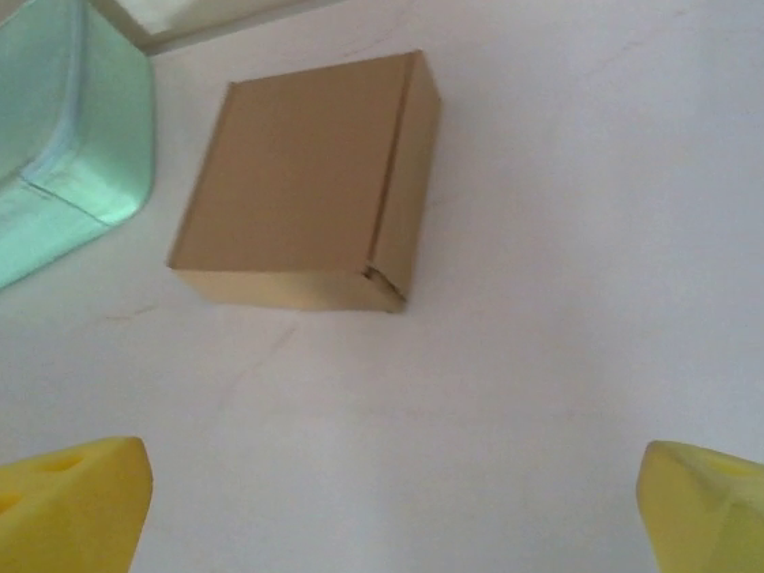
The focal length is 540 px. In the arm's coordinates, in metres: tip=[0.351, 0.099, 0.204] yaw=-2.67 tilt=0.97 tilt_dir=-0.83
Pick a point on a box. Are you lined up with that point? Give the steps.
Box: pixel (303, 217)
Spot straight below the gripper: (538, 511)
Error right in the picture: about -0.111 m
Error up in the picture: about 0.160 m
Picture right, in the arm's axes = (cos(yaw), sin(yaw)) = (cos(-2.67), sin(-2.67)) = (-0.891, -0.454)
Picture up, in the arm's axes = (-sin(yaw), cos(yaw)) = (0.454, -0.891)
Move = error right * picture right + error up * picture up = -0.111 * (-0.891, -0.454) + 0.160 * (0.454, -0.891) = (0.172, -0.092) m
Goal = tip + move = (0.351, 0.099) + (0.172, -0.092) = (0.523, 0.007) m
Length of the move = sqrt(0.172^2 + (-0.092)^2) = 0.195 m
Lined up (within 0.02 m)? 0.195 >= 0.02, so no
